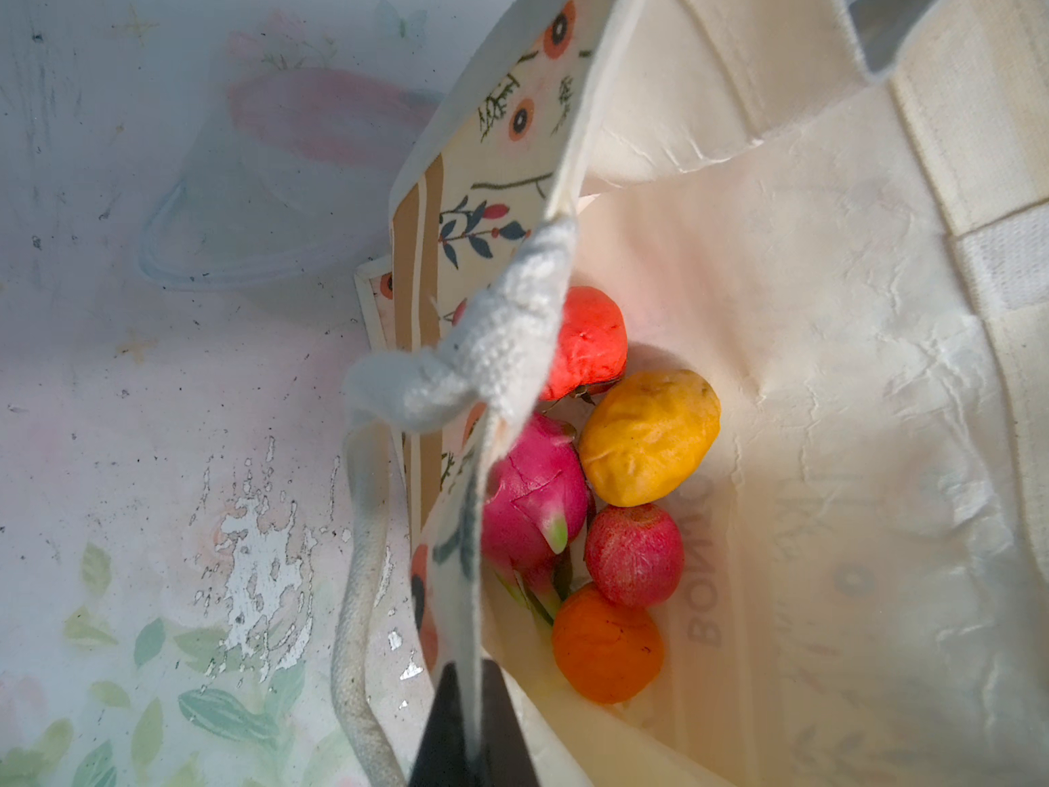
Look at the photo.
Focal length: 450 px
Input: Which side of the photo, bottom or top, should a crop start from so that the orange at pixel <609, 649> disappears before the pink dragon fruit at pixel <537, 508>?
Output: Bottom.
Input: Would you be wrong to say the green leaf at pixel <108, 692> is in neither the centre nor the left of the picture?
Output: Yes.
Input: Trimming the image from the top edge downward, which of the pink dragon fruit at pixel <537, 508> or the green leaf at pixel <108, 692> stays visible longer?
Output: The green leaf.
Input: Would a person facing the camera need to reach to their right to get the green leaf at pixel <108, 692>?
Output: Yes.
